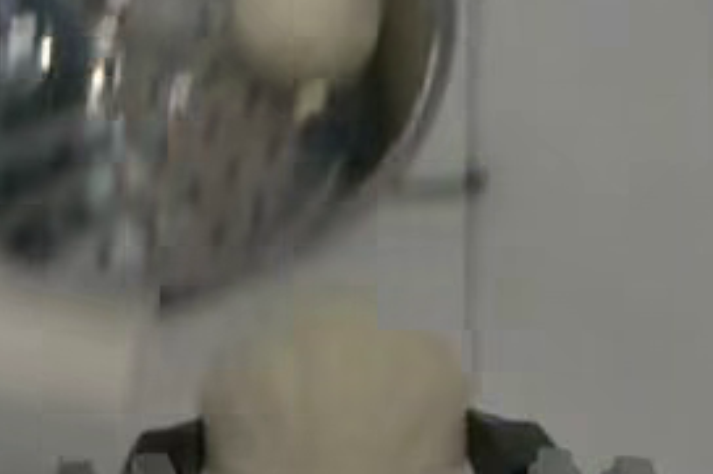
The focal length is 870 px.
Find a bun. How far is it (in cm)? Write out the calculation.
Location: (334, 412)
Edge pixels: (203, 411), (465, 411)
Size in pixels = 465 - 203 = 262 px
Actual size ≈ 7.0 cm
Depth = focal length × actual size / size in pixels = 870 × 7.0 / 262 = 23.2 cm
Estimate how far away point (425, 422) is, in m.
0.229
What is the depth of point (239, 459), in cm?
22.7
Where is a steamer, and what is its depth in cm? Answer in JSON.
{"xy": [45, 9], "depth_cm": 37.9}
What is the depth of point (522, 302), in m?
0.606
